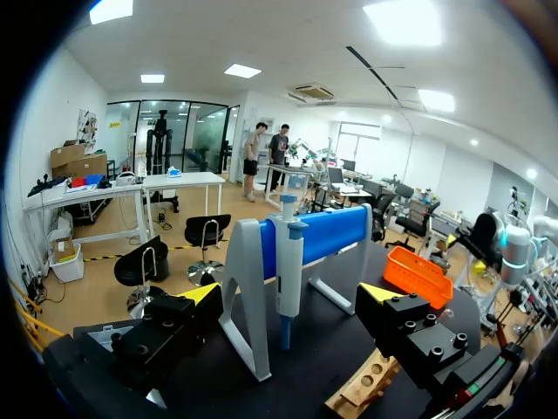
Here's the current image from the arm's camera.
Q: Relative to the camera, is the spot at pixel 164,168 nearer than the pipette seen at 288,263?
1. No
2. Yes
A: 1
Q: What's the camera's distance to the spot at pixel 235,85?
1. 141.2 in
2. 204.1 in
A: 1
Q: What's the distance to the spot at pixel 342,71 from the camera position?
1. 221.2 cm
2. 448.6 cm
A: 1
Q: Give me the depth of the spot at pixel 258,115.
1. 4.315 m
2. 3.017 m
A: 1
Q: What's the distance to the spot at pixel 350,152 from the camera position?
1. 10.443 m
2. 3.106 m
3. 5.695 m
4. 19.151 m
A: 3
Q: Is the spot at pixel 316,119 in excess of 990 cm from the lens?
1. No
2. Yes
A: 1
